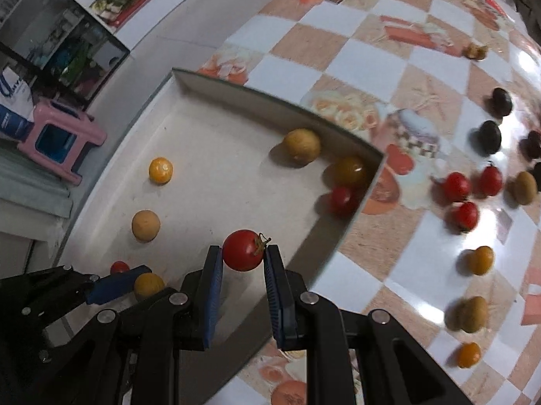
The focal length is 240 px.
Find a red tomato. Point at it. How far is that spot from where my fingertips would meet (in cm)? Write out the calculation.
Where the fingertips would meet: at (244, 259), depth ≈ 12.9 cm
Red tomato: at (243, 251), depth ≈ 11.4 cm
Ahead = object depth - fingertip depth = 11.4 - 12.9 = -1.5 cm
Right of the fingertips ≈ -0.1 cm
Down from the fingertips ≈ -0.8 cm
Straight-line distance = sqrt(ahead^2 + right^2 + down^2) = sqrt((-1.5)^2 + (-0.1)^2 + (-0.8)^2) = 1.7 cm
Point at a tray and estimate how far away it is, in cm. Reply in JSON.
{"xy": [275, 103], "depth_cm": 16.6}
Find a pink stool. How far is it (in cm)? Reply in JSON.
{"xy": [57, 140], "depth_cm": 110.3}
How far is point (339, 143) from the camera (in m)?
0.152
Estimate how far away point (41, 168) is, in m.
1.078
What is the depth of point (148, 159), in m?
0.230
